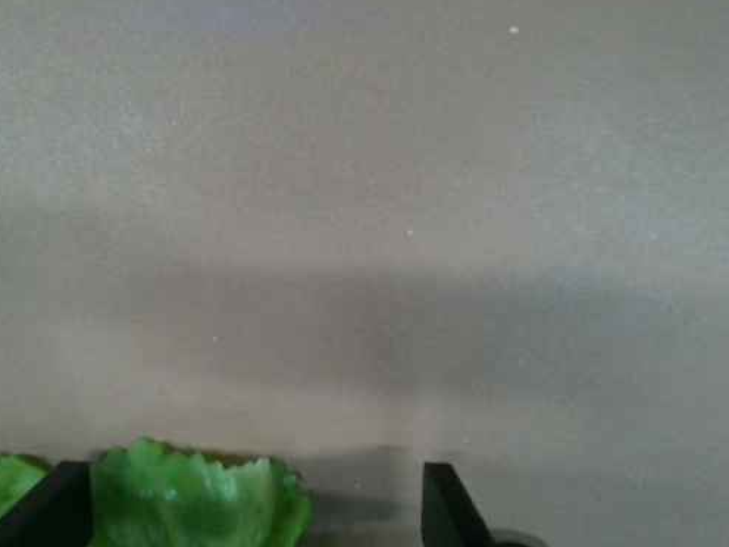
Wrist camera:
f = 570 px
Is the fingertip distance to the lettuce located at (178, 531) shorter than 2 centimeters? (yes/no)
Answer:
no
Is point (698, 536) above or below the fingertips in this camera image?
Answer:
below
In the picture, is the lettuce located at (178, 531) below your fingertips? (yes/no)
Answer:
yes
